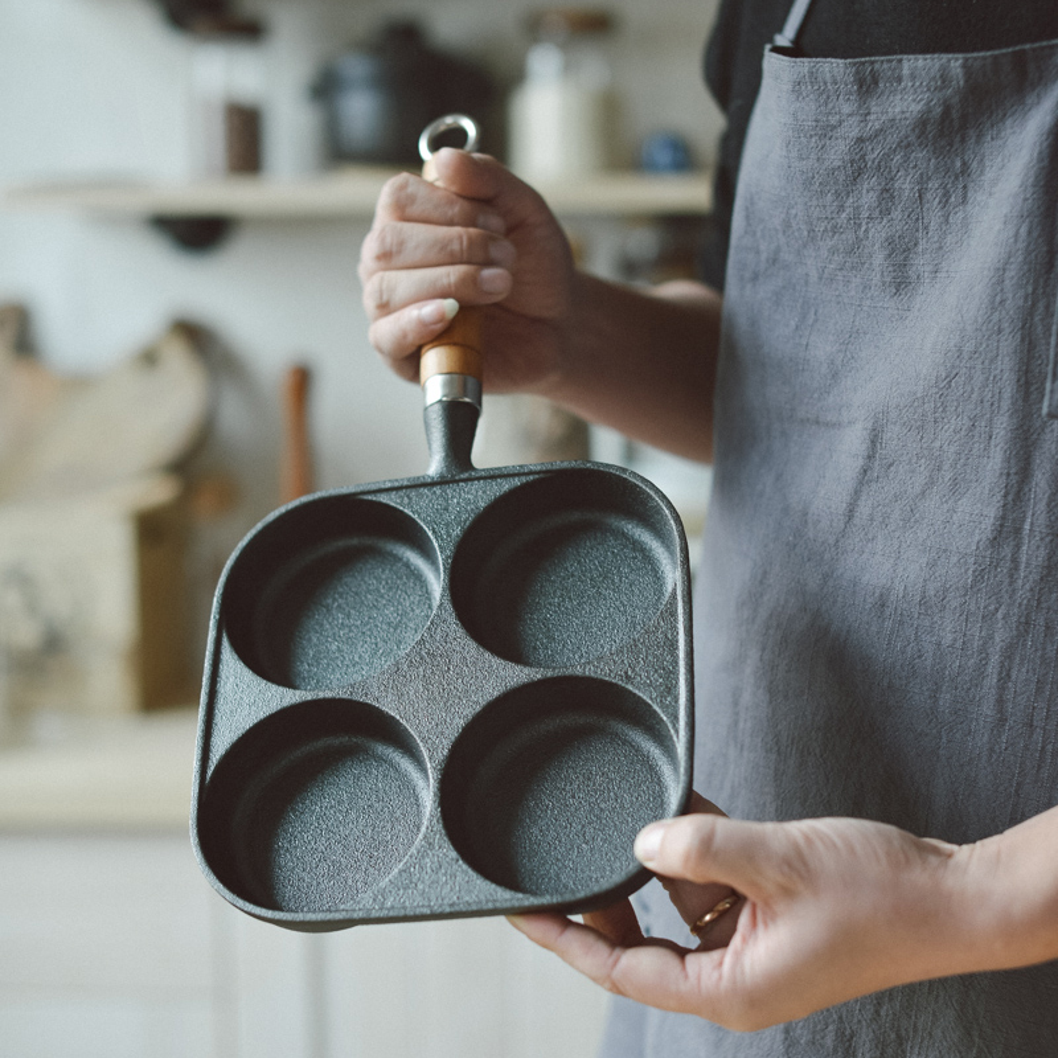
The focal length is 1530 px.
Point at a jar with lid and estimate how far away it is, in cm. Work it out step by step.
Position in the image: (564, 98)
Edges: (553, 179), (577, 8)
Apparent span = √((577 − 553)² + (179 − 8)²) = 173 px
Actual span ≈ 17.9 cm
Depth = focal length × actual span / apparent span = 1530 × 17.9 / 173 = 158.3 cm
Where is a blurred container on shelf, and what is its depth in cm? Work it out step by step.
Position in the image: (397, 95)
Edges: (325, 115), (483, 70)
Apparent span = √((483 − 325)² + (115 − 70)²) = 164 px
Actual span ≈ 16.7 cm
Depth = focal length × actual span / apparent span = 1530 × 16.7 / 164 = 155.8 cm
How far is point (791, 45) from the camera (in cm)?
102.7
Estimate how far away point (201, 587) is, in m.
1.775
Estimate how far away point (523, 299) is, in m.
1.106
